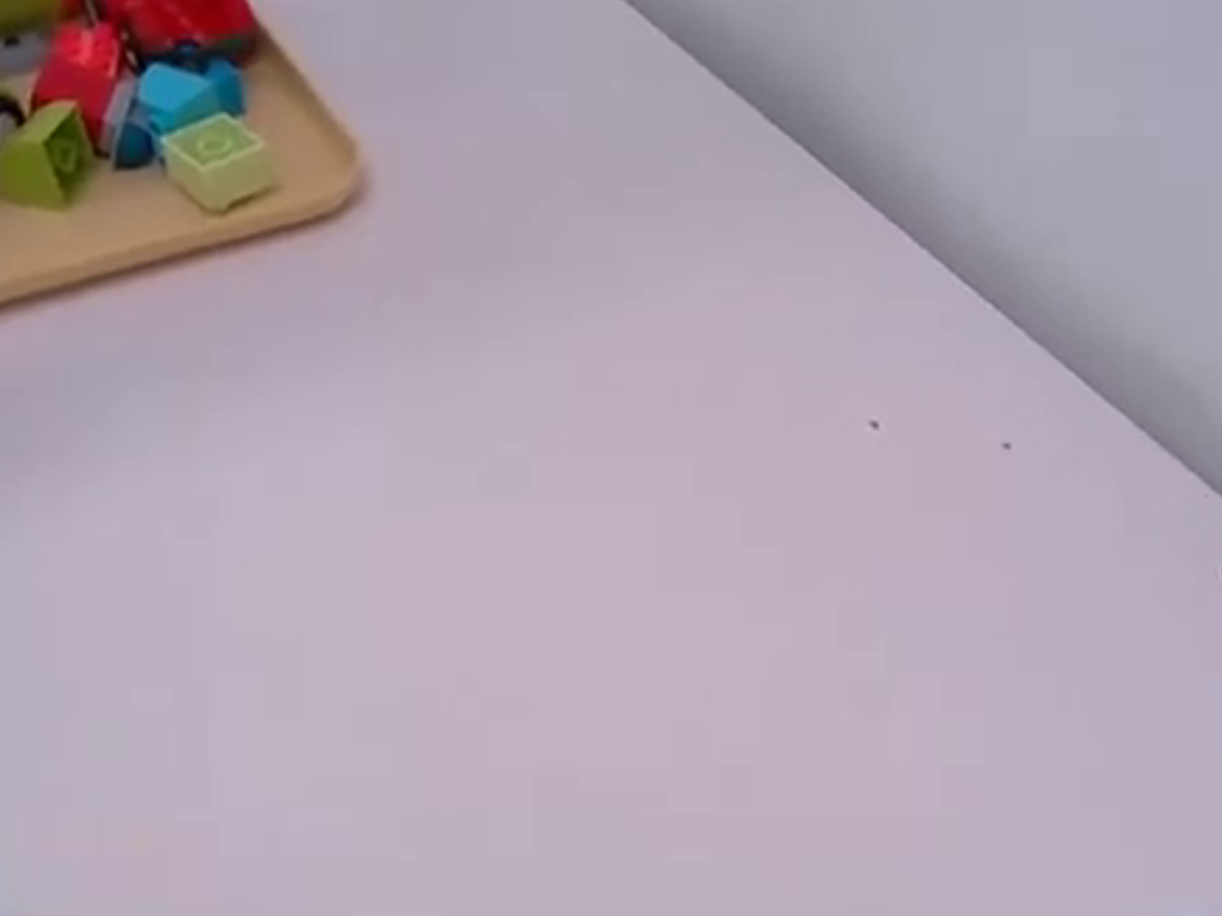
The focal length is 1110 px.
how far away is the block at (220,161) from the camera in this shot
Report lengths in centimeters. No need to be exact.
45 centimeters.
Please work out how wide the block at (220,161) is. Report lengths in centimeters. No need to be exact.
4 centimeters.
